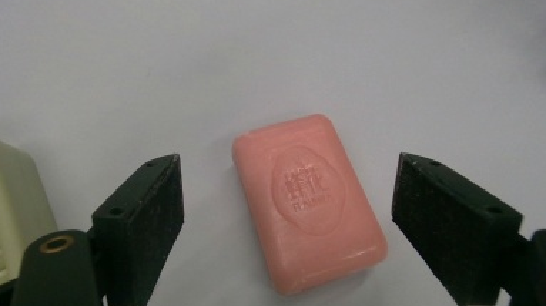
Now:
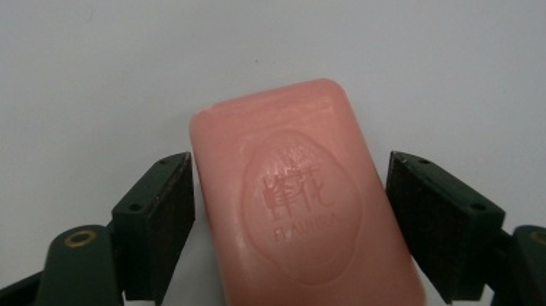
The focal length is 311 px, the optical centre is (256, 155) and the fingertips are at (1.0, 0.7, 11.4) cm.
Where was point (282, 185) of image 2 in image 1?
[297, 178]
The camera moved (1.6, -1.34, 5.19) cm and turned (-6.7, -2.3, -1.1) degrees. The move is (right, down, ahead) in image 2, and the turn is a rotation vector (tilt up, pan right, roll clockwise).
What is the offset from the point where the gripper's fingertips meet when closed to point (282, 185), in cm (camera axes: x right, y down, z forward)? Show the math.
In image 1: (297, 178)
Lens distortion: small
Corrected for the turn = (297, 178) rotated by (6.7, 2.3, 1.1) degrees = (310, 143)
Shift in y = 143 − 185 = -42 px
Pixels from centre = 143 − 155 = -12 px
Depth = (focal length × move down − pixels from centre × move ahead) ÷ shift = (311 × (-1.34) − (-12) × 5.19) ÷ (-42) = (-416.74 − (-62.28)) ÷ (-42) = -354.46 ÷ (-42) = 8.4 cm
Right of the camera = (x − centre x) × depth ÷ focal length = (282 − 256) × 8.4 ÷ 311 = 0.7 cm
Down from the camera = (y − centre y) × depth ÷ focal length = (185 − 155) × 8.4 ÷ 311 = 0.8 cm
From the fingertips = (right, down, depth) − fingertips = (0.7, 0.8, 8.4) − (1.0, 0.7, 11.4) = (-0.3, 0.1, -3.0) cm
Between the fingers? maybe
